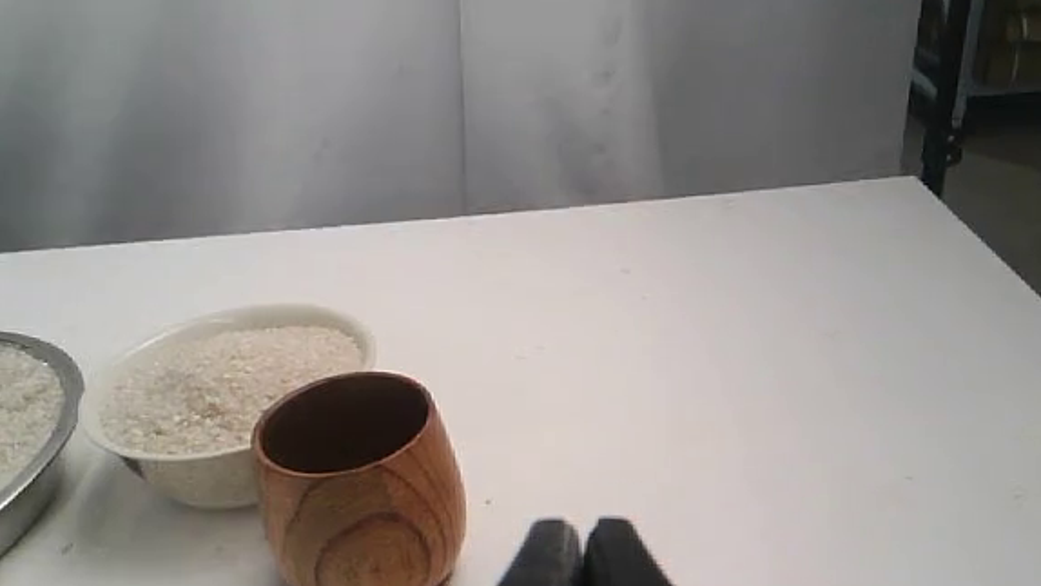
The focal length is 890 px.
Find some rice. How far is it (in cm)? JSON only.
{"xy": [196, 398], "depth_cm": 37.2}
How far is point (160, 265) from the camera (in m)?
0.629
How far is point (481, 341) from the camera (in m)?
0.517
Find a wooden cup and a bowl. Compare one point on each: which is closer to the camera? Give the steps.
Wooden cup: pixel (361, 492), depth ≈ 30.9 cm
Bowl: pixel (209, 479), depth ≈ 37.0 cm
Compare the depths: 30.9 < 37.0
Answer: wooden cup
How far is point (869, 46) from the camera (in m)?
0.792
